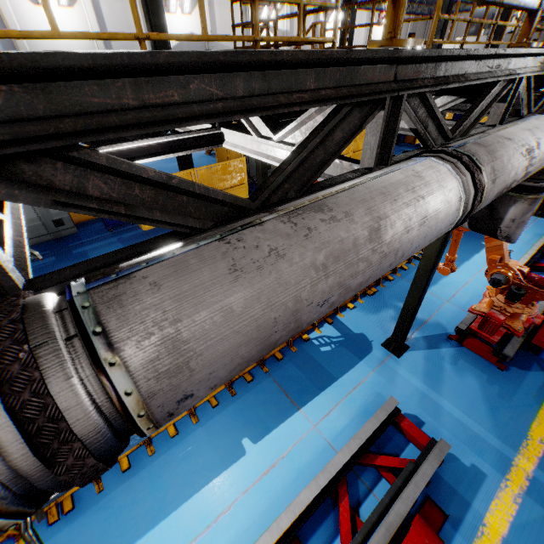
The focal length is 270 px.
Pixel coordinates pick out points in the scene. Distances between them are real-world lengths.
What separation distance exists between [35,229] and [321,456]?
943cm

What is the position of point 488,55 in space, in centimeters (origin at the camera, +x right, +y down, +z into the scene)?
(156, -156, 197)

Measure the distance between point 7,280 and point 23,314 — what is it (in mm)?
306

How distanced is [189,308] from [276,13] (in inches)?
343

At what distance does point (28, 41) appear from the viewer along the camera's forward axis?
15.7 metres

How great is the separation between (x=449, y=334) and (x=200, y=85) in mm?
5825

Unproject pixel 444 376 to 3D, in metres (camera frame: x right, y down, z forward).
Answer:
(2.83, 1.71, 4.47)

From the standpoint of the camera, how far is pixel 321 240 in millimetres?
946

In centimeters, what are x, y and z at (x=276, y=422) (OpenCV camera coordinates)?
(7, 220, 396)

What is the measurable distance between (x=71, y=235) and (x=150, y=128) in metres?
9.61

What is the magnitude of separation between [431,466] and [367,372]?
4.99ft

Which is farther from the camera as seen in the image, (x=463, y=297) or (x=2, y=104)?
(x=463, y=297)

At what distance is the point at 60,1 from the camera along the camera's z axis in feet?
51.0

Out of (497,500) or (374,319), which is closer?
(497,500)

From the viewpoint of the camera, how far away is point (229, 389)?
436 cm

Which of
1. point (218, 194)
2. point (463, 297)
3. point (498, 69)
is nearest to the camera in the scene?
point (218, 194)

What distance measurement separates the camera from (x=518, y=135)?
1.95m

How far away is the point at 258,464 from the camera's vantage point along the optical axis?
140 inches

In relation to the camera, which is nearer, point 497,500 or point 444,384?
point 497,500

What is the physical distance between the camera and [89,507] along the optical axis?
10.7ft

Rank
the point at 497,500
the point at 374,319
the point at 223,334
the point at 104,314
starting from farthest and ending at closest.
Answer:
1. the point at 374,319
2. the point at 497,500
3. the point at 223,334
4. the point at 104,314

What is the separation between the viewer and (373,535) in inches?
107

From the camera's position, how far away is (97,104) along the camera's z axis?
0.78 metres
